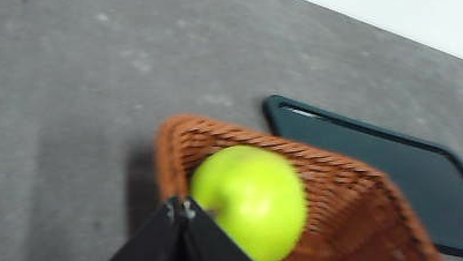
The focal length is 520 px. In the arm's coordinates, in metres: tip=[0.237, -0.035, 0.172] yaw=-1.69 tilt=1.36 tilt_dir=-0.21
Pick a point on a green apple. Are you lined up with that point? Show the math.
Green apple: at (252, 202)
Where the gripper would land if lowered vertically: below the image
Error right in the image ≈ 0.076 m
Error up in the image ≈ 0.119 m
Image right, in the arm's axes = (cos(yaw), sin(yaw)) = (cos(-1.69), sin(-1.69)) = (-0.119, -0.993)
Image up, in the arm's axes = (-sin(yaw), cos(yaw)) = (0.993, -0.119)
Move = error right × image right + error up × image up = 0.076 × (-0.119, -0.993) + 0.119 × (0.993, -0.119) = (0.109, -0.090) m
Goal = tip + move = (0.237, -0.035) + (0.109, -0.090) = (0.346, -0.125) m
Length of the move = √(0.109² + (-0.090)²) = 0.141 m
Lined up (within 0.02 m)? 0.141 ≥ 0.02, so no
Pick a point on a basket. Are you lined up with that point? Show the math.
Basket: at (345, 224)
Where the gripper would land if lowered vertically: below the image
Error right in the image ≈ 0.190 m
Error up in the image ≈ 0.191 m
Image right, in the arm's axes = (cos(yaw), sin(yaw)) = (cos(-1.69), sin(-1.69)) = (-0.119, -0.993)
Image up, in the arm's axes = (-sin(yaw), cos(yaw)) = (0.993, -0.119)
Move = error right × image right + error up × image up = 0.190 × (-0.119, -0.993) + 0.191 × (0.993, -0.119) = (0.167, -0.211) m
Goal = tip + move = (0.237, -0.035) + (0.167, -0.211) = (0.404, -0.246) m
Length of the move = √(0.167² + (-0.211)²) = 0.269 m
Lined up (within 0.02 m)? 0.269 ≥ 0.02, so no
